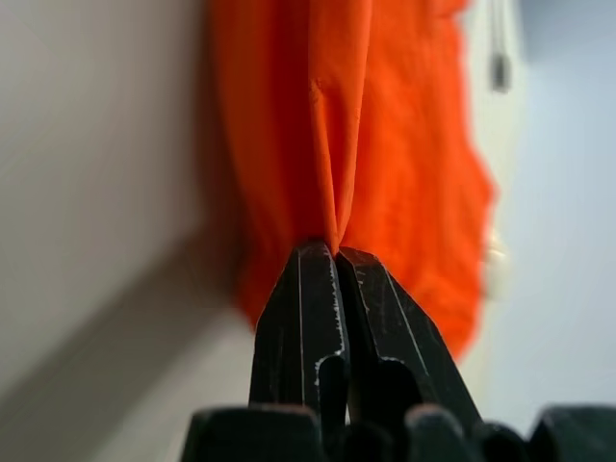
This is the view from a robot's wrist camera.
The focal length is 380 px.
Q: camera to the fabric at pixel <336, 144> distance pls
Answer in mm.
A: 86 mm, roughly.
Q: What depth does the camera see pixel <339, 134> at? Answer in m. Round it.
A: Its depth is about 0.08 m.
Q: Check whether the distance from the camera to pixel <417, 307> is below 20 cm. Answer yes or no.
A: Yes
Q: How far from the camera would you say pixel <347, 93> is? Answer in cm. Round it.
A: 8 cm.
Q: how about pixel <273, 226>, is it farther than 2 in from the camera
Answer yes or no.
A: Yes
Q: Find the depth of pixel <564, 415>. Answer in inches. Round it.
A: The camera is 2 in from pixel <564, 415>.
